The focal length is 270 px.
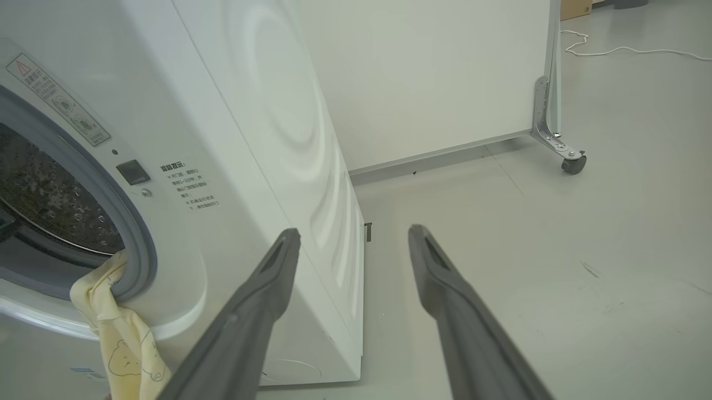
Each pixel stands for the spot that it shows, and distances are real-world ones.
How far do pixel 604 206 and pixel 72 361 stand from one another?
1166 millimetres

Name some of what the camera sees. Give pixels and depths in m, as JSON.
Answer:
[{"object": "yellow garment", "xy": [120, 344], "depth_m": 0.375}, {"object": "white wheeled partition", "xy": [445, 72], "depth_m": 0.755}]

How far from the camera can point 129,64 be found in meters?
0.176

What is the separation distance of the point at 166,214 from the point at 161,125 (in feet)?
0.365

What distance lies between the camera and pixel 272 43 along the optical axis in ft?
1.181

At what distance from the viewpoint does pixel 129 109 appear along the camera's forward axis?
193 mm

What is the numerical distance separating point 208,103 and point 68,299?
0.405m

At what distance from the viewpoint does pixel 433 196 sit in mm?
836

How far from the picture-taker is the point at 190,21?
21.0cm

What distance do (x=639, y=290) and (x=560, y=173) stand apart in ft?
1.261

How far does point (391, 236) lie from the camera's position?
748mm

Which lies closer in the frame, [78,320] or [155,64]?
[155,64]

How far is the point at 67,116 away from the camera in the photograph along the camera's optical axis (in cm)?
21.6

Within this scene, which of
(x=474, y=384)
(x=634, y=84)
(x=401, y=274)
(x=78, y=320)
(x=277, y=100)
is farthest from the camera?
(x=634, y=84)

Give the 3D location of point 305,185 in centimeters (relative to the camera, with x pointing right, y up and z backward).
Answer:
(-7.0, 1.7, -39.1)

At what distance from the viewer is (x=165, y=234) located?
29.2 centimetres

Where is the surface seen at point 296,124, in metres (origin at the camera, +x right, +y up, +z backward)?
(-0.085, 0.106, -0.398)

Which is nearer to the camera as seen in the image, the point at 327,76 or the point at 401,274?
the point at 401,274
